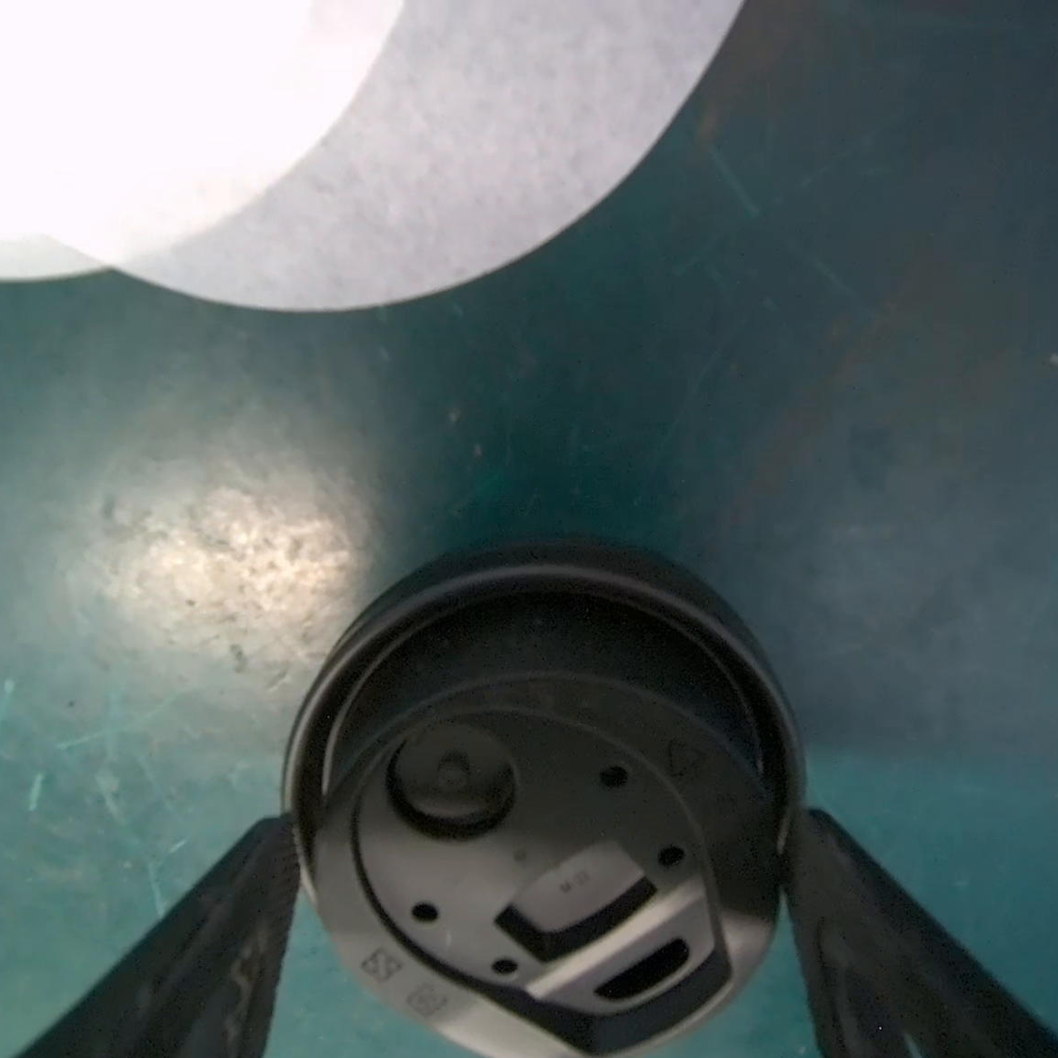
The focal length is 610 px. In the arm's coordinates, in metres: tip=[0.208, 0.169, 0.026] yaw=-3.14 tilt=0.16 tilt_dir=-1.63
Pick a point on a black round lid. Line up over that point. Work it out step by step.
Black round lid: pixel (546, 811)
Going straight down, the gripper lands at: (528, 872)
Gap right in the picture ≈ 0.002 m
Gap up in the picture ≈ 0.013 m
Picture right, in the arm's axes = (cos(yaw), sin(yaw)) = (cos(-3.14), sin(-3.14)) = (-1.000, -0.002)
Picture up, in the arm's axes = (-sin(yaw), cos(yaw)) = (0.002, -1.000)
Move = gap right × picture right + gap up × picture up = 0.002 × (-1.000, -0.002) + 0.013 × (0.002, -1.000) = (-0.002, -0.013) m
Goal = tip + move = (0.208, 0.169) + (-0.002, -0.013) = (0.206, 0.156) m
Distance to move = √((-0.002)² + (-0.013)²) = 0.013 m
Lined up before moving (within 0.02 m)? 0.013 < 0.02, so yes
